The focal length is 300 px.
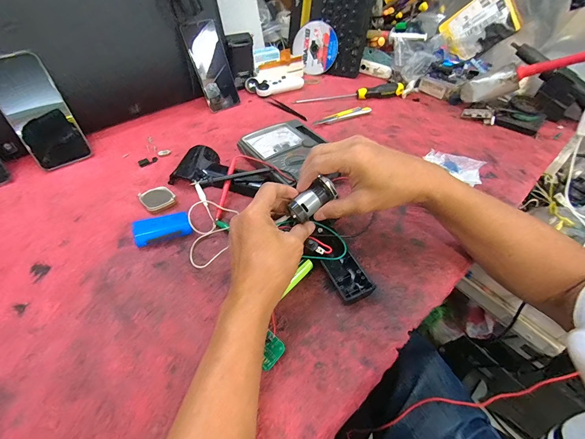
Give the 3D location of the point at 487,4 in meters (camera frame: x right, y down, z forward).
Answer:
(0.413, -0.454, 0.626)

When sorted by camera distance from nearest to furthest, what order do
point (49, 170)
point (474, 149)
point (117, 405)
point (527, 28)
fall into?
point (117, 405), point (49, 170), point (474, 149), point (527, 28)

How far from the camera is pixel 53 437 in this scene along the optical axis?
0.236 m

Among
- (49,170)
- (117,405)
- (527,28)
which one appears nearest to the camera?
(117,405)

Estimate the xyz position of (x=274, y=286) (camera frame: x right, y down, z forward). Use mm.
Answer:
(-16, 60, 266)

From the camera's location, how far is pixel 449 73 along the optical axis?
646 mm

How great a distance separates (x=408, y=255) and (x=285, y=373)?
20.6 cm

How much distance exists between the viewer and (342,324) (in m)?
0.313

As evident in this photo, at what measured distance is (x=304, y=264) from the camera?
34.3cm

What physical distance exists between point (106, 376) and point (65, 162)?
1.220 feet

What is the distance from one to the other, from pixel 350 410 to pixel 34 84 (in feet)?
1.956

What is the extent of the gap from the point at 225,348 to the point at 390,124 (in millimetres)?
528

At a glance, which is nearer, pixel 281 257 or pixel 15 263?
pixel 281 257

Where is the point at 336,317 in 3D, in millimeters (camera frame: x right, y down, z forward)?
(47, 106, 318)

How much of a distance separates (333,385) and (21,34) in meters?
0.670

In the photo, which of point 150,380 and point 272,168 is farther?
point 272,168

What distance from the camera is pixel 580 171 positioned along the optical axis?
64.5cm

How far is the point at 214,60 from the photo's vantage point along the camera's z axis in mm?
592

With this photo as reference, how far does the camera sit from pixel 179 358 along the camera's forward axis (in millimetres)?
276

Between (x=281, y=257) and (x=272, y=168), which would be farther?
(x=272, y=168)

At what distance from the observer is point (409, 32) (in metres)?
0.699

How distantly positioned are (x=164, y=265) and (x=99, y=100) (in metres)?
0.408

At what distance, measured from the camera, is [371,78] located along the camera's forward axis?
0.738 m
